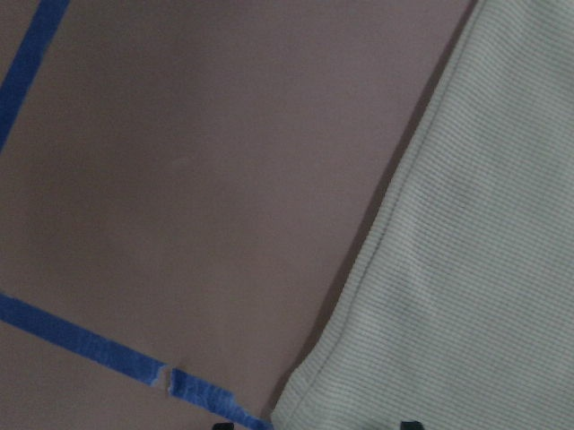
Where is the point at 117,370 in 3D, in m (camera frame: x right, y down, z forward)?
(-0.066, 0.059, 0.161)

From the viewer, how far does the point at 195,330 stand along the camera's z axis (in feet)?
0.531

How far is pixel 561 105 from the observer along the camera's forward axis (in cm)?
16.3

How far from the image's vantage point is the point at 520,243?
16.4 centimetres

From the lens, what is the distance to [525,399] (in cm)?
16.5

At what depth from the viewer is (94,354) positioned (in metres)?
0.161

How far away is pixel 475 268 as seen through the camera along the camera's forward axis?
164mm

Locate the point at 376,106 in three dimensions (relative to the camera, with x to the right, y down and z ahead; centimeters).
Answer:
(3.5, -4.3, 16.2)

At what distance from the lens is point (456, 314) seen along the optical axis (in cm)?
16.4

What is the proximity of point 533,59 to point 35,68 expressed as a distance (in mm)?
192

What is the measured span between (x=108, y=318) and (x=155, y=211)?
0.045 metres

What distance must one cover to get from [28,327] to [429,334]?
0.155 meters

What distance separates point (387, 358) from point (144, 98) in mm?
138

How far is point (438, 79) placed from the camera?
16.3cm

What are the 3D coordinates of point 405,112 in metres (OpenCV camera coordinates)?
(0.046, -0.041, 0.163)

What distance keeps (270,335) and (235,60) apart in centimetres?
10.7

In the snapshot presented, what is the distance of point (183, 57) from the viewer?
16.0 centimetres

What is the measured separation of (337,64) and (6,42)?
0.415ft
